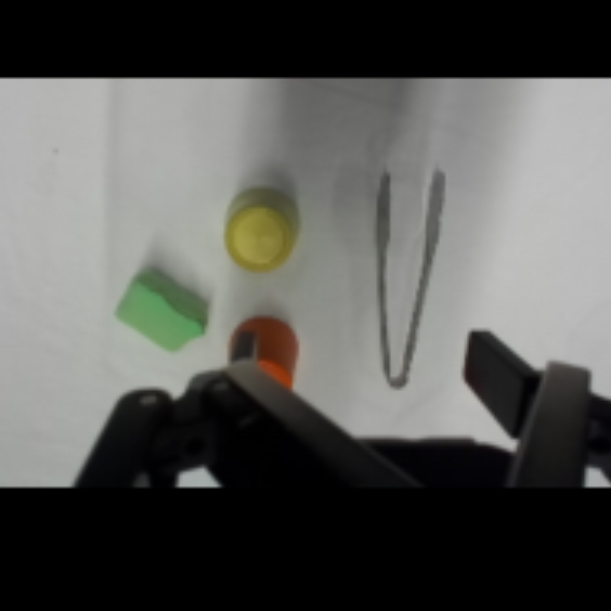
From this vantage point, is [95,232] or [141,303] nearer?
[141,303]

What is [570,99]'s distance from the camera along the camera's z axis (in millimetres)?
395

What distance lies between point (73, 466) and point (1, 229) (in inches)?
11.68

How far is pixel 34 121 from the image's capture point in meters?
0.36

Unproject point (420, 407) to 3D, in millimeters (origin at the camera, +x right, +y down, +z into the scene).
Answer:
(139, 124, 492)

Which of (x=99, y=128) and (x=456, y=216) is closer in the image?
(x=99, y=128)

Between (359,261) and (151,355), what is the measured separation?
25.8 centimetres

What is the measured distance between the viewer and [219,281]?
42.4 cm

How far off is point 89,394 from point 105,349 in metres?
0.06

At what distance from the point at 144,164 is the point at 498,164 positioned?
361mm

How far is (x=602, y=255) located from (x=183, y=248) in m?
0.46

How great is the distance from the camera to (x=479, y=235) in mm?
431

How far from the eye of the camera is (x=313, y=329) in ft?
1.48

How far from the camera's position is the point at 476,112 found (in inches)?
15.40

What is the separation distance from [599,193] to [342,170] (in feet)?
0.90

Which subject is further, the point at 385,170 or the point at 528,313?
the point at 528,313

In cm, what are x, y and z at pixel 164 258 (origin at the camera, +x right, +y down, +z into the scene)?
(-15.2, -5.1, 41.1)

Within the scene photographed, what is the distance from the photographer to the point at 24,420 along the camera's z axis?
459mm

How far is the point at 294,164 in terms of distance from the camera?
392 mm

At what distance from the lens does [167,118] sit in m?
0.37

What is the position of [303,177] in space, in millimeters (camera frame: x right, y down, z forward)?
(-2, -132, 397)
